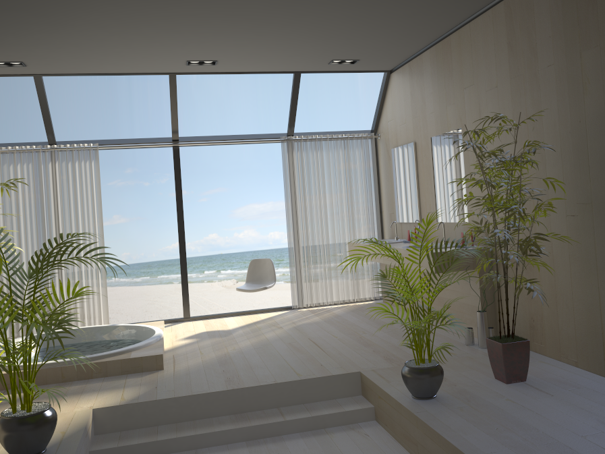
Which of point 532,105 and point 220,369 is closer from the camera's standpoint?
point 532,105

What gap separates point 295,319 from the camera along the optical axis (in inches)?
262

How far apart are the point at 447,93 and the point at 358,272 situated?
2643 millimetres

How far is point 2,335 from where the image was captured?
3.17m

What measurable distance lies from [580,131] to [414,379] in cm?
192

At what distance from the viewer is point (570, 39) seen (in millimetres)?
3833

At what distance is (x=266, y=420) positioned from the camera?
13.1 ft

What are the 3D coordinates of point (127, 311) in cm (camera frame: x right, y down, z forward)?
(-480, 231, 1669)

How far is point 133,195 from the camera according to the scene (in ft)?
54.9

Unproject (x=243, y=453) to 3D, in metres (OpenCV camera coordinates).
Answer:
(-0.36, 1.38, 3.73)

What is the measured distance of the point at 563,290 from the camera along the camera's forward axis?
414 centimetres

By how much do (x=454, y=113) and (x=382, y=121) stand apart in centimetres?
188

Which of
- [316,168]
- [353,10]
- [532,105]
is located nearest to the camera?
[532,105]

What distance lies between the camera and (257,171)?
685 inches

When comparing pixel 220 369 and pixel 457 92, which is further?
pixel 457 92

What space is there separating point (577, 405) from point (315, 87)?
14968 mm

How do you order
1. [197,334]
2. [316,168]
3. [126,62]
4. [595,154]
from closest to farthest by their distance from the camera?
[595,154] → [126,62] → [197,334] → [316,168]

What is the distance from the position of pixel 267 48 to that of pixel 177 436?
3.53 metres

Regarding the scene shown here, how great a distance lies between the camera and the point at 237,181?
17.4 meters

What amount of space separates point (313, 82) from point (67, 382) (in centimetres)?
1397

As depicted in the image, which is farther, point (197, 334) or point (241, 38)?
point (197, 334)

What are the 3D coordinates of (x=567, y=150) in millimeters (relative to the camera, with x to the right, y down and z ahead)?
(1786, -517, 3960)

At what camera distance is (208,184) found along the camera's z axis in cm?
1724
